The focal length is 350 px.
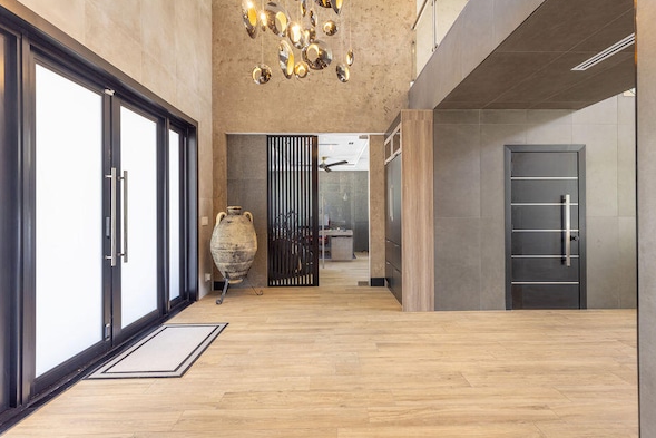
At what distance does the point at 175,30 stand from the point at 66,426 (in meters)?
4.32

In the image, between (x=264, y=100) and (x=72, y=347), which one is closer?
(x=72, y=347)

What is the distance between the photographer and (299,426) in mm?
2150

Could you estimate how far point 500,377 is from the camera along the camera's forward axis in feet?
8.89

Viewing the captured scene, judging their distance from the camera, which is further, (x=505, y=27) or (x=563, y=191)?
(x=563, y=191)

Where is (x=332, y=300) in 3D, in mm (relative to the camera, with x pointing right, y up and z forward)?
(72, -1215, 5205)

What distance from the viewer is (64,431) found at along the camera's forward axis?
2.16 metres

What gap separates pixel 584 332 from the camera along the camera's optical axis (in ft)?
12.1

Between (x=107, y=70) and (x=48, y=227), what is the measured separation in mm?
1454

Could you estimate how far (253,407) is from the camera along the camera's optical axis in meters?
2.36

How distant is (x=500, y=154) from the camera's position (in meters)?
4.53

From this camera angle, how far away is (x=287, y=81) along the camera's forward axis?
230 inches

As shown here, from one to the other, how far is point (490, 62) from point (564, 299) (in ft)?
11.0

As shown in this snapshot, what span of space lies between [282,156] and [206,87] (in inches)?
64.7

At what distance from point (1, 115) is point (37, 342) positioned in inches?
62.9

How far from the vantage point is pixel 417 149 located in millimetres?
4482

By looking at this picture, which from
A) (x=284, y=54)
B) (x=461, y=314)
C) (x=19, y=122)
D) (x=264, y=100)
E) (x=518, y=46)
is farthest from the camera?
(x=264, y=100)

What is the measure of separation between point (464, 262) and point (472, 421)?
2635mm

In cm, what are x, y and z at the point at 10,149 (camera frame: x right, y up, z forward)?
(-210, 46, 233)

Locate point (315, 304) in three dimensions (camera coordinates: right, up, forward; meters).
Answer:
(-0.17, -1.22, 4.96)

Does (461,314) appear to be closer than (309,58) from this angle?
No

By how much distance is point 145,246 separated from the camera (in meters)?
4.11

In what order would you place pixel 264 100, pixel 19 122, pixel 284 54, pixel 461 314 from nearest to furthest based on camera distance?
pixel 19 122 < pixel 284 54 < pixel 461 314 < pixel 264 100
